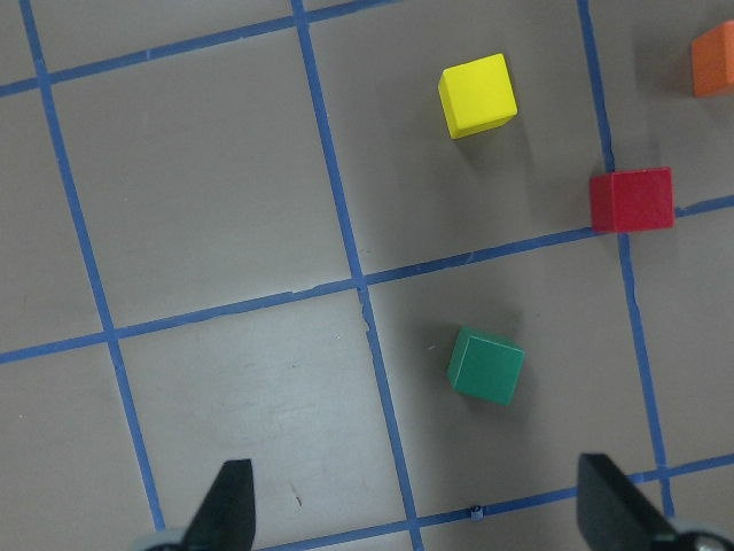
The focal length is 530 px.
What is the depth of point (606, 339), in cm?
49.1
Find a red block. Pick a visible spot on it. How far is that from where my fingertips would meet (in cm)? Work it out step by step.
Where the fingertips would meet: pixel (411, 468), depth ≈ 16.0 cm
Red block: pixel (631, 200), depth ≈ 43.2 cm
Forward = object depth − fingertip depth = 43.2 − 16.0 = 27.2 cm
Right of the fingertips ≈ 20.0 cm
Down from the fingertips ≈ -12.0 cm
Total distance = √(forward² + right² + down²) = √(27.2² + 20.0² + (-12.0)²) = 35.8 cm
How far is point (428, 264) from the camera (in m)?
0.488
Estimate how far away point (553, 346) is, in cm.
49.2
